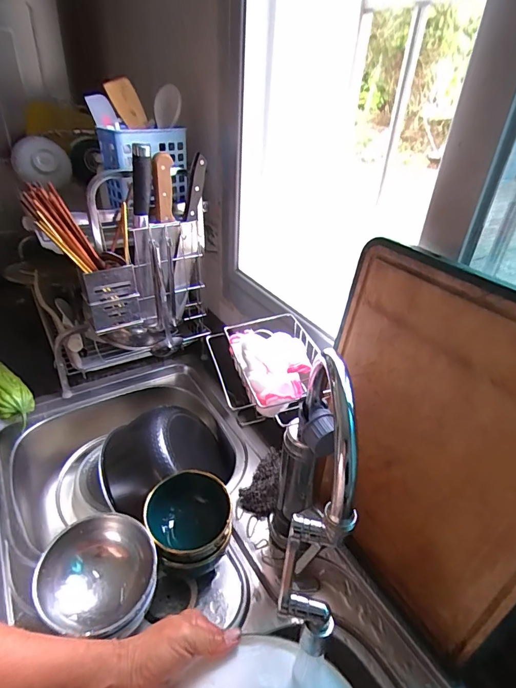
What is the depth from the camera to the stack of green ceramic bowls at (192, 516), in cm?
52.1
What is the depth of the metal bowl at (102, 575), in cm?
45.3
